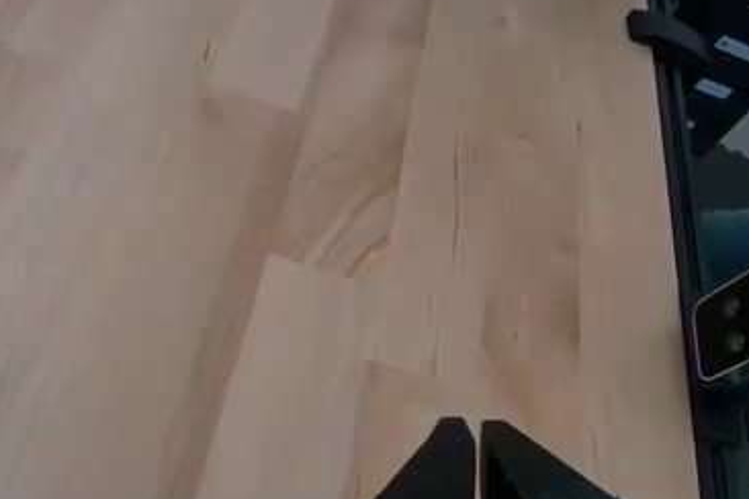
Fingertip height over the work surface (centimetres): 13.0
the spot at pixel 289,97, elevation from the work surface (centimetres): 0.0
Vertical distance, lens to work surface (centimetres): 22.6
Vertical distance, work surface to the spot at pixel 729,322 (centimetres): 3.1
